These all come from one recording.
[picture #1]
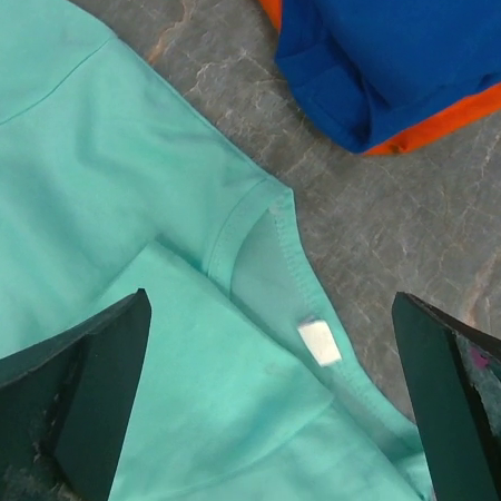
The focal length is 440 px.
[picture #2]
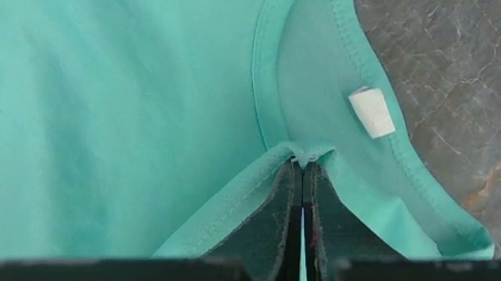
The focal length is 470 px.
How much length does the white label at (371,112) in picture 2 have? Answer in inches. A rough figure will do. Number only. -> 1
